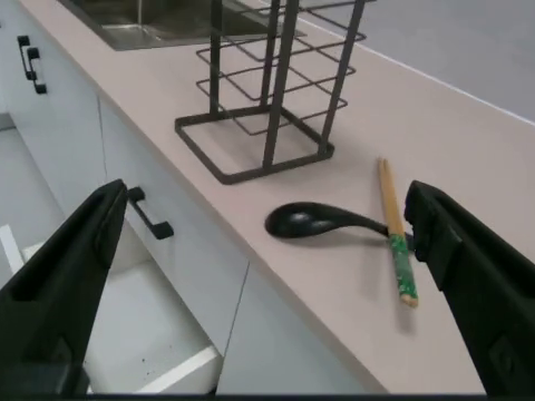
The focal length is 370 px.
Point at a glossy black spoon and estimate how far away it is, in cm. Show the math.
Pixel: (303, 218)
Opposite edges: (266, 219), (372, 219)
Apparent size = 372 − 266 = 106 px
Physical size ≈ 8.8 cm
Distance from the camera = focal length × physical size / apparent size = 370 × 8.8 / 106 = 30.7 cm
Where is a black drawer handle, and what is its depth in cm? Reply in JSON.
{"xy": [162, 230], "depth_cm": 45.9}
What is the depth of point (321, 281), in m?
0.278
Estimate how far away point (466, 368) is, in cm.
24.1
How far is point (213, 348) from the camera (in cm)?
50.8
